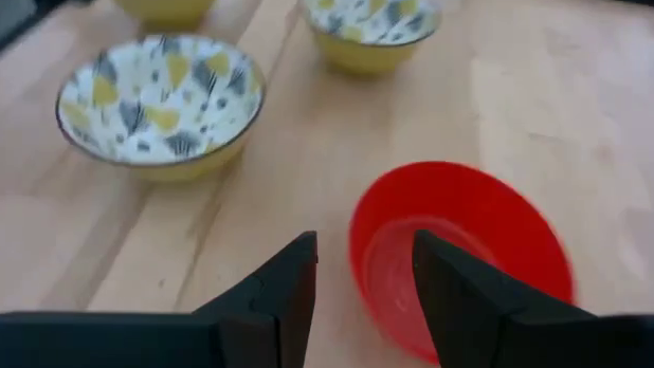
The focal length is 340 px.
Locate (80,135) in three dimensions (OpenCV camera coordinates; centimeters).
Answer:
(-14.2, -2.8, 19.6)

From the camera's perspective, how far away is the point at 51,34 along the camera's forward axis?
0.32m

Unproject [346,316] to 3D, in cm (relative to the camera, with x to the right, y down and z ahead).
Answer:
(1.1, 7.7, 19.7)

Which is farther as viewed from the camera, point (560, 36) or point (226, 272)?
point (560, 36)

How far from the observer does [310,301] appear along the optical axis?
0.09 metres

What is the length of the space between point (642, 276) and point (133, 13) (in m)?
0.45

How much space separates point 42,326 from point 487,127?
12.64 inches

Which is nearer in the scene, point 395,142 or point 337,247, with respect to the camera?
point 337,247

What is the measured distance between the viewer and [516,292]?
6.5cm

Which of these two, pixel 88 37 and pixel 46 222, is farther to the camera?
pixel 88 37

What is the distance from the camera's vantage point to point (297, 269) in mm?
76

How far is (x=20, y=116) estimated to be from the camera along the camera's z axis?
0.26 metres

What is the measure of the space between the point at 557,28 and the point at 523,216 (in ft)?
1.12

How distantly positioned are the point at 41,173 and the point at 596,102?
0.48 m

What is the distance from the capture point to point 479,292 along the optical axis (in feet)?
0.22

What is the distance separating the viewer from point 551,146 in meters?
0.29

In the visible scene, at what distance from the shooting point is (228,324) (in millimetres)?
37

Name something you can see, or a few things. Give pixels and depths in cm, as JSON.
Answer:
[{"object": "bowl", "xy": [480, 209], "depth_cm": 21.7}]
